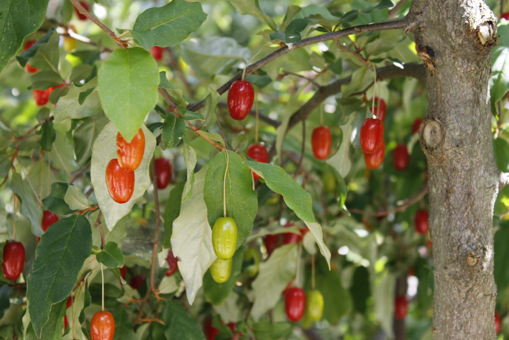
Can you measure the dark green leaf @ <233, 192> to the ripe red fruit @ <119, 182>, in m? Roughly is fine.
0.05 metres.

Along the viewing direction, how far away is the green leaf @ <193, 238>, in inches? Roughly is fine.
12 inches.

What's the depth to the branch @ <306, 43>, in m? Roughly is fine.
0.29 metres.

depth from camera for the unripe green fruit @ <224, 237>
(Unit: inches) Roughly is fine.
10 inches.

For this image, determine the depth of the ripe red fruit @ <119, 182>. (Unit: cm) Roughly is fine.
26 centimetres.

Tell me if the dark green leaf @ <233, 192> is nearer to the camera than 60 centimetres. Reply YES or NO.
YES.

